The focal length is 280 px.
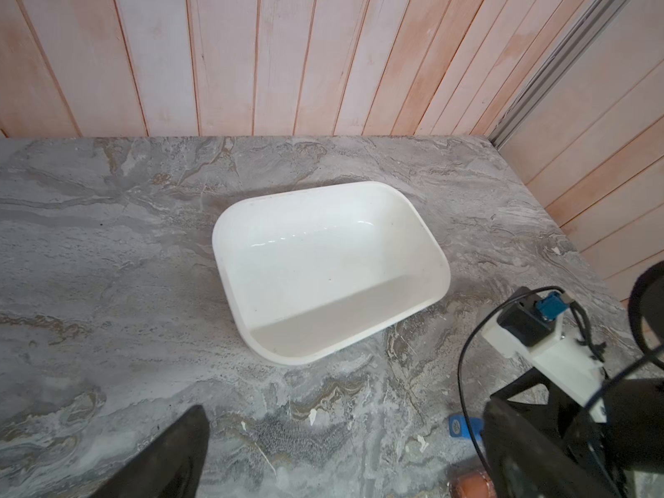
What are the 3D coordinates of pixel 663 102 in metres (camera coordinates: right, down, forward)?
(0.586, -0.242, 0.467)

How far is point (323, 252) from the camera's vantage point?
1.163 ft

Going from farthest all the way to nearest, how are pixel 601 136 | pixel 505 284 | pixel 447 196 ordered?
pixel 601 136, pixel 447 196, pixel 505 284

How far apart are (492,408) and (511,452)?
0.012 meters

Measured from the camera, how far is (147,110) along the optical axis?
372mm

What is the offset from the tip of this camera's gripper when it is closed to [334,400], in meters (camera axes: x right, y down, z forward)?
(-0.002, 0.088, 0.180)

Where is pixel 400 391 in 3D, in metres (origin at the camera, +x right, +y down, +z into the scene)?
(0.074, 0.144, 0.296)

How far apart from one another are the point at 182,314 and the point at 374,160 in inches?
14.49

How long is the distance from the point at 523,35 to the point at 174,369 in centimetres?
73.1

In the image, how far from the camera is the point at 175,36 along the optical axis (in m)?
0.325

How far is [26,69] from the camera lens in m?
0.301

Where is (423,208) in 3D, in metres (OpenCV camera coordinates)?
(0.155, -0.063, 0.462)

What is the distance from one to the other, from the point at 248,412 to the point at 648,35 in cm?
82.6

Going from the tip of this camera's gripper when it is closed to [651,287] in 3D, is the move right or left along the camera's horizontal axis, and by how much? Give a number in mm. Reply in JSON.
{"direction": "right", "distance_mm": 198}

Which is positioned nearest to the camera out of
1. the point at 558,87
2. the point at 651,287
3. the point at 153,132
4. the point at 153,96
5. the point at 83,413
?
the point at 651,287

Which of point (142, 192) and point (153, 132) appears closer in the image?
point (142, 192)

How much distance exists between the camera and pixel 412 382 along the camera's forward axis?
11.97 inches

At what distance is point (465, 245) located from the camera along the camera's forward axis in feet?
1.462

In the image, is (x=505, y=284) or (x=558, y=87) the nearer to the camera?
(x=505, y=284)

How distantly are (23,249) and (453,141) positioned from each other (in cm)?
69.1

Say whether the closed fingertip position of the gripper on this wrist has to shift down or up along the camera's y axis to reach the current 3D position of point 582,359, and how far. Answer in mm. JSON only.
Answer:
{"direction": "down", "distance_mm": 23}

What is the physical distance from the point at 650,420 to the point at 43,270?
49.0 centimetres

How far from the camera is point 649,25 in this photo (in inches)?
18.31

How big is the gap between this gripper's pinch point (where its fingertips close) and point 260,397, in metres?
0.194

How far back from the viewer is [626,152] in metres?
0.518

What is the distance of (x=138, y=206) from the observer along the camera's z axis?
32.3 cm

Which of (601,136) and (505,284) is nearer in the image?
(505,284)
